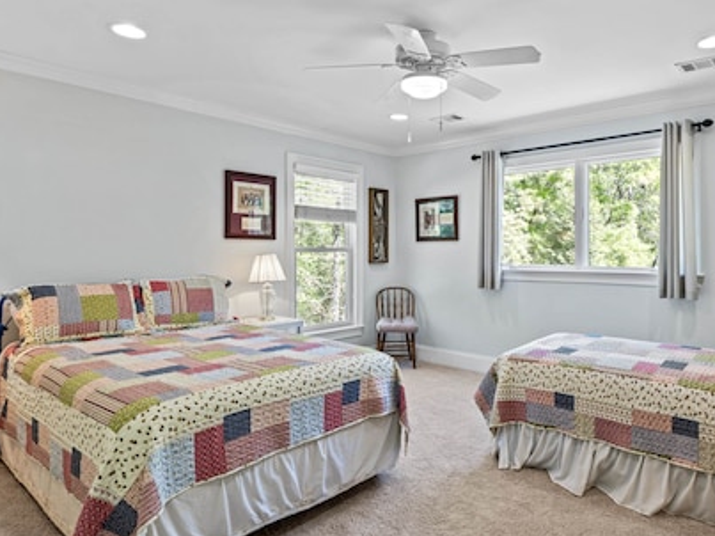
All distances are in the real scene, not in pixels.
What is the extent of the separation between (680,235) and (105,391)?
12.5ft

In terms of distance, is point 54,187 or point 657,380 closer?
point 657,380

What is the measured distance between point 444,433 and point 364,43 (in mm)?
2603

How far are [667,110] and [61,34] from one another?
165 inches

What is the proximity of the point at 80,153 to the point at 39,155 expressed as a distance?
0.24 m

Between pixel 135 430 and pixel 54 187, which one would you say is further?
pixel 54 187

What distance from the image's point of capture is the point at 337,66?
3.34 m

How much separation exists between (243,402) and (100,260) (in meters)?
2.26

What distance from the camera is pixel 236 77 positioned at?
373 centimetres

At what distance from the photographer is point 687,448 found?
2214 millimetres

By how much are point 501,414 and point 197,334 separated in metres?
2.05

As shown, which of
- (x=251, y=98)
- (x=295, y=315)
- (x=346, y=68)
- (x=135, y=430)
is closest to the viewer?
(x=135, y=430)

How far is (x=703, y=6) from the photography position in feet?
7.52

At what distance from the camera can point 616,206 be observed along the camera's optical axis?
4.12 m

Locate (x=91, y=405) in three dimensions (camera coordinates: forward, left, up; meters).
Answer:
(2.24, 1.05, -0.56)

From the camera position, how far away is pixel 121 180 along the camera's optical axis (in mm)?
4051

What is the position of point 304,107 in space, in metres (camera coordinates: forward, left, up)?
(4.40, 0.42, 1.36)

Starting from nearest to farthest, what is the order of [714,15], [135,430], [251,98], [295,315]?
1. [135,430]
2. [714,15]
3. [251,98]
4. [295,315]

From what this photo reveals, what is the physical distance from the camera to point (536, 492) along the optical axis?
2595 millimetres

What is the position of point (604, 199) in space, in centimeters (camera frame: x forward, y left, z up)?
(421, -221, 61)

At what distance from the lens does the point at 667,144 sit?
3.62 meters

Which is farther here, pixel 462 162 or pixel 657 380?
pixel 462 162

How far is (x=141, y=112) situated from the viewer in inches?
163
